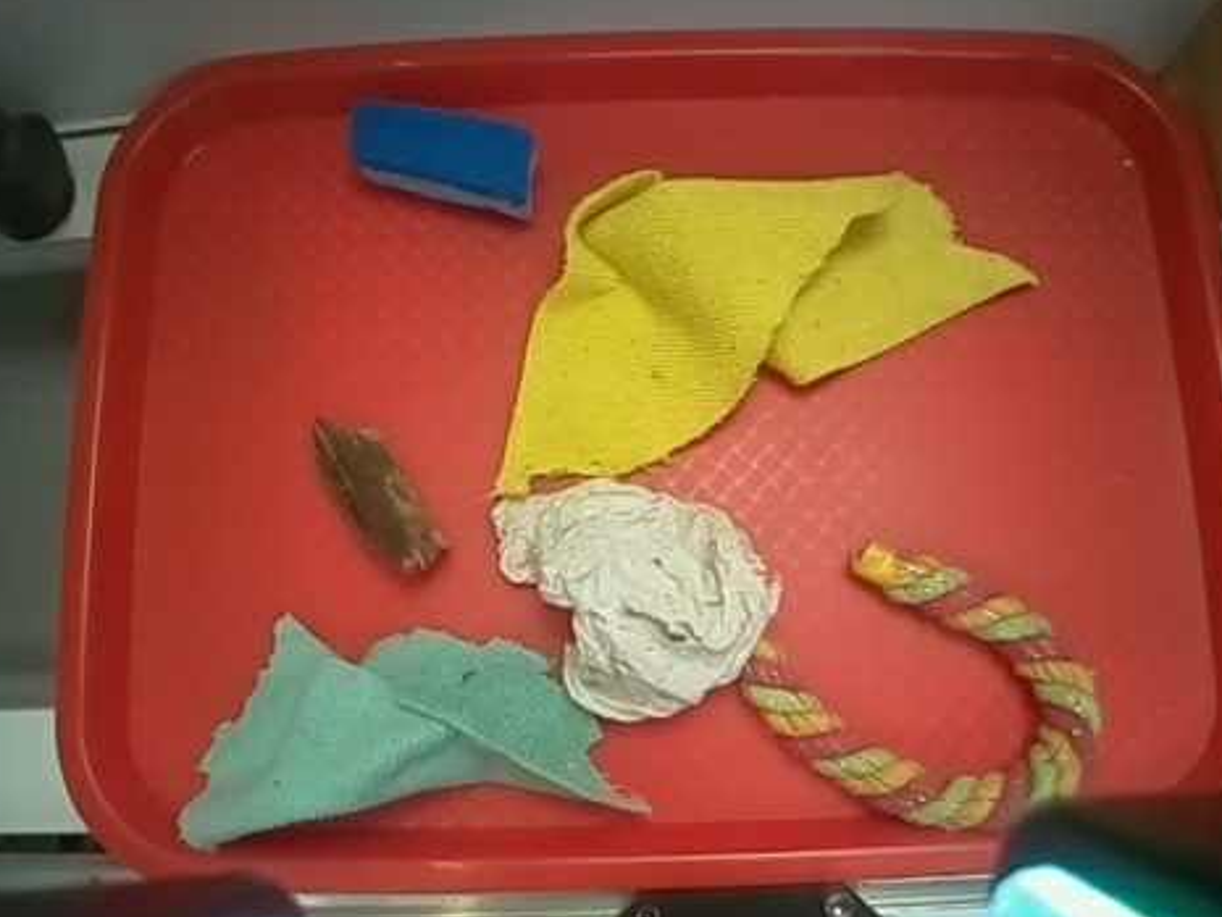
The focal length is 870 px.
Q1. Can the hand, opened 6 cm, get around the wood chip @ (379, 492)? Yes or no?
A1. Yes.

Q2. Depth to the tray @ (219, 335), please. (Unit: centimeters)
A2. Around 30.1 cm.

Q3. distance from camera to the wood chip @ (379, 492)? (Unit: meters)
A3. Around 0.282 m.

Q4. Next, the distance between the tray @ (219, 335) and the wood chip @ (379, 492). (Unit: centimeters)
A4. Around 9.0 cm.

